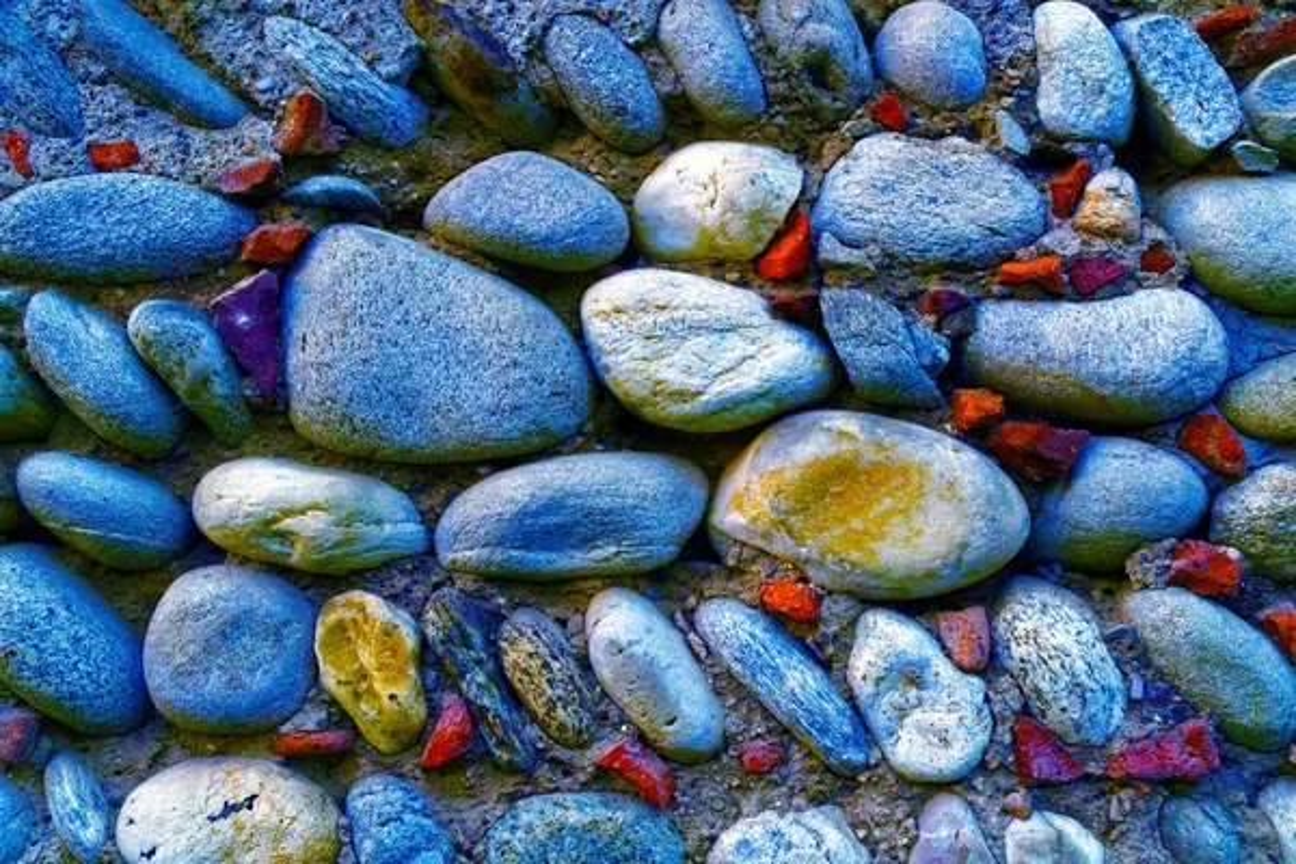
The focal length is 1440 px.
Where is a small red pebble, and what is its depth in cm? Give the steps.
Location: (1169, 754)
Opposite edges: (1109, 767), (1215, 744)
Size in pixels = sqrt((1215 - 1109)**2 + (767 - 744)**2) = 108 px
Actual size ~ 6.3 cm
Depth = focal length * actual size / size in pixels = 1440 * 6.3 / 108 = 84.0 cm
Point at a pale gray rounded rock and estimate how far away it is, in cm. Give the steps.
Location: (424, 355)
Opposite edges: (284, 309), (590, 409)
Size in pixels = sqrt((590 - 284)**2 + (409 - 309)**2) = 322 px
Actual size ~ 19.6 cm
Depth = focal length * actual size / size in pixels = 1440 * 19.6 / 322 = 87.7 cm
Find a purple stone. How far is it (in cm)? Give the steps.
Location: (251, 327)
Opposite edges: (245, 279), (266, 396)
Size in pixels = sqrt((266 - 245)**2 + (396 - 279)**2) = 119 px
Actual size ~ 7.2 cm
Depth = focal length * actual size / size in pixels = 1440 * 7.2 / 119 = 87.1 cm
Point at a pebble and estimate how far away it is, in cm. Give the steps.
Location: (871, 506)
Opposite edges: (720, 484), (1029, 528)
Size in pixels = sqrt((1029 - 720)**2 + (528 - 484)**2) = 312 px
Actual size ~ 18.7 cm
Depth = focal length * actual size / size in pixels = 1440 * 18.7 / 312 = 86.3 cm
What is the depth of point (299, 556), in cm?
85.9
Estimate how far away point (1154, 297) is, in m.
0.879
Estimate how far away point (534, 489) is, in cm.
86.7
